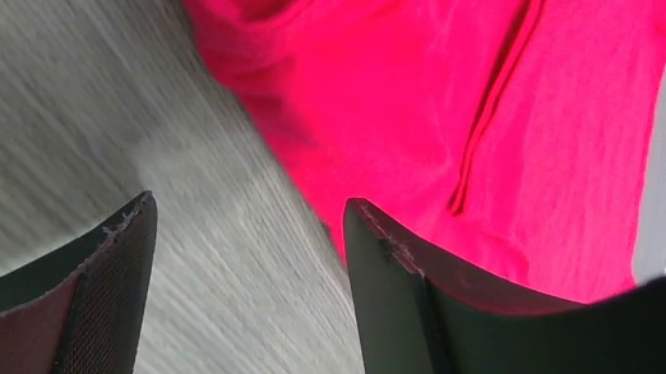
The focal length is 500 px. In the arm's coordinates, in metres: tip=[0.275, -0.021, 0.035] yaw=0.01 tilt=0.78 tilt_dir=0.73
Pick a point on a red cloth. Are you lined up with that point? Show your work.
Red cloth: pixel (444, 49)
Where the gripper would land, going straight down: (211, 181)
Gap right in the picture ≈ 0.102 m
Gap up in the picture ≈ 0.035 m
Picture right, in the arm's axes = (cos(yaw), sin(yaw)) = (cos(0.01), sin(0.01)) = (1.000, 0.010)
Picture up, in the arm's axes = (-sin(yaw), cos(yaw)) = (-0.010, 1.000)
Move = gap right × picture right + gap up × picture up = 0.102 × (1.000, 0.010) + 0.035 × (-0.010, 1.000) = (0.102, 0.036) m
New position = tip + move = (0.275, -0.021) + (0.102, 0.036) = (0.377, 0.015) m
Distance to move = √(0.102² + 0.036²) = 0.108 m
Lined up (within 0.02 m)? 0.108 ≥ 0.02, so no
